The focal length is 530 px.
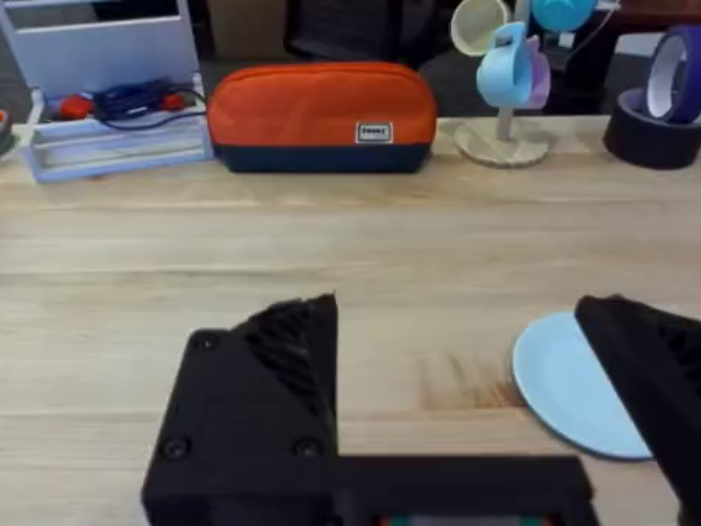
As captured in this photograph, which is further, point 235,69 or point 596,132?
point 235,69

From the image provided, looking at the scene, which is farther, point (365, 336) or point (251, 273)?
point (251, 273)

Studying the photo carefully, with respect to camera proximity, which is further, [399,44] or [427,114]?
[399,44]

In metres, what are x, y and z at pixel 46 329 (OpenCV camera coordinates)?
(-0.231, 0.050, 0.397)

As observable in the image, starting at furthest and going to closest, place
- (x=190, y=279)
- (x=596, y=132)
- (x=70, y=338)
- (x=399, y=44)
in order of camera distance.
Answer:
(x=399, y=44), (x=596, y=132), (x=190, y=279), (x=70, y=338)

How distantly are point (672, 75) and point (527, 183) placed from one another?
20.3cm

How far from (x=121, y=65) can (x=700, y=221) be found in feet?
2.000

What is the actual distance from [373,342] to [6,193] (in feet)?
1.353

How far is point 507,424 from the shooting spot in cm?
34.1

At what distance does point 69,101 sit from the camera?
0.584 meters

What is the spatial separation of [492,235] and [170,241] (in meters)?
0.290

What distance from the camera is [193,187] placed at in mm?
538

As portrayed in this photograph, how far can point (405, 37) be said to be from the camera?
73.00 inches

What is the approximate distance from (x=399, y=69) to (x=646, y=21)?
105.8 cm

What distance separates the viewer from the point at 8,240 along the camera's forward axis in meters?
0.476

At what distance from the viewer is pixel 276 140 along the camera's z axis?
0.537m

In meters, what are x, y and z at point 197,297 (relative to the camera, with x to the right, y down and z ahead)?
(-0.122, 0.027, 0.423)

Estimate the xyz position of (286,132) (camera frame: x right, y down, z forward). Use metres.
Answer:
(-0.064, -0.131, 0.533)

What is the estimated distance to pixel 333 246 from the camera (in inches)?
18.53

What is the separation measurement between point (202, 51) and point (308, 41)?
4.417 ft

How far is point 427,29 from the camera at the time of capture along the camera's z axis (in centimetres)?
183.7

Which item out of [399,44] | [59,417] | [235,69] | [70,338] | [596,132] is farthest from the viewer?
[235,69]

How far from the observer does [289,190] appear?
53.5 centimetres
